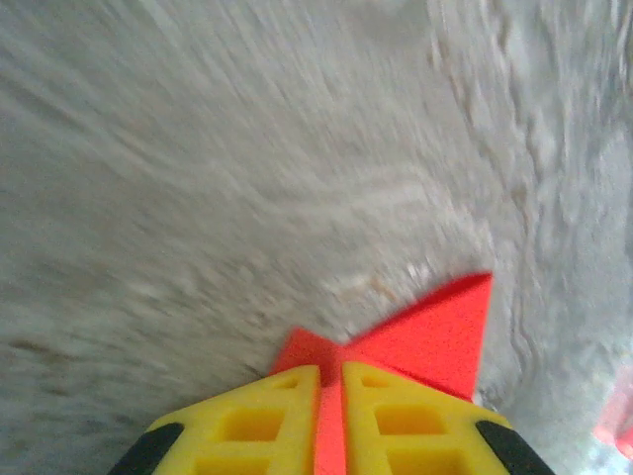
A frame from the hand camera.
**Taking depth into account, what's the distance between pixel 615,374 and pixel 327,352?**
Straight line: 33.0 cm.

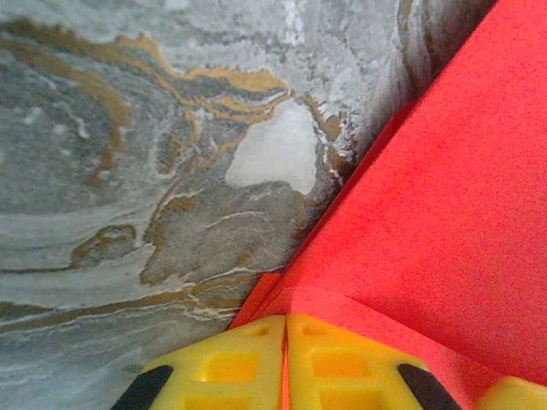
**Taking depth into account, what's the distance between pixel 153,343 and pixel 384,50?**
Straight line: 7.5 cm.

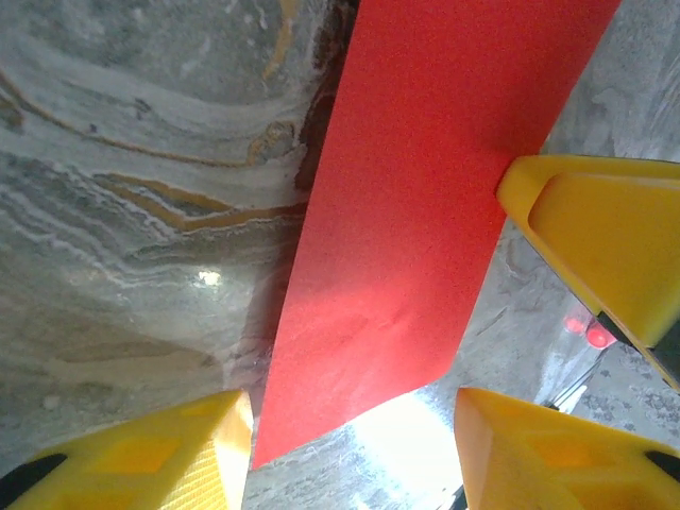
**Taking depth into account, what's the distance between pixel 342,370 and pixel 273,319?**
Straight line: 3.6 cm.

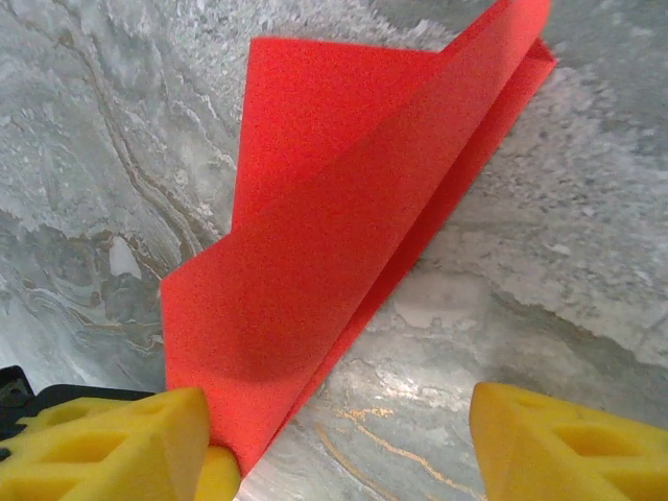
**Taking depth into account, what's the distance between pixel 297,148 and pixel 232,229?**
Straight line: 3.7 cm.

